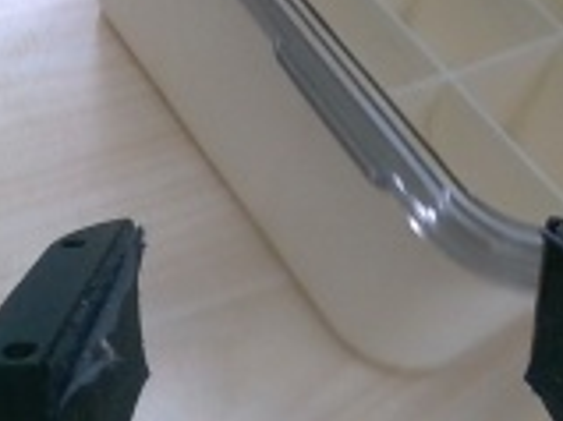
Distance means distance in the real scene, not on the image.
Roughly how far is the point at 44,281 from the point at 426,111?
0.159m

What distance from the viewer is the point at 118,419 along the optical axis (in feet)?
0.291

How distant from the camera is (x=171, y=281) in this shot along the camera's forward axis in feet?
0.719

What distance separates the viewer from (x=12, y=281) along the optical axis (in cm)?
20.5

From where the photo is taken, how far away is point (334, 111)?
0.169 meters

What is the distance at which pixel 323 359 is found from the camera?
218mm

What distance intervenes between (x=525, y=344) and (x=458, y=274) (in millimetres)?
85

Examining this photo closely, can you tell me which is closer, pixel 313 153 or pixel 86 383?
pixel 86 383

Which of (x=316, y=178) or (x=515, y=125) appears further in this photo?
(x=515, y=125)

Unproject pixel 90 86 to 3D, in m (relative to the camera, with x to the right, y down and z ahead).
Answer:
(-0.064, -0.041, 0.256)

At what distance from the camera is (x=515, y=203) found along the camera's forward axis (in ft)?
0.694

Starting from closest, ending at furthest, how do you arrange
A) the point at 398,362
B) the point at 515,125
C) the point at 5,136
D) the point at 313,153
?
the point at 313,153 → the point at 398,362 → the point at 5,136 → the point at 515,125

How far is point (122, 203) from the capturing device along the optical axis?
0.756 ft

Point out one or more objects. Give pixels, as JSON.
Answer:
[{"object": "box", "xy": [437, 122]}]

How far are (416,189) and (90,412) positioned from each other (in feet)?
0.316

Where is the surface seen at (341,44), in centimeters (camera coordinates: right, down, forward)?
(1.3, -3.7, 17.2)

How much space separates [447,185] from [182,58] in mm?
106

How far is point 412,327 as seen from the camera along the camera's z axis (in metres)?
0.193
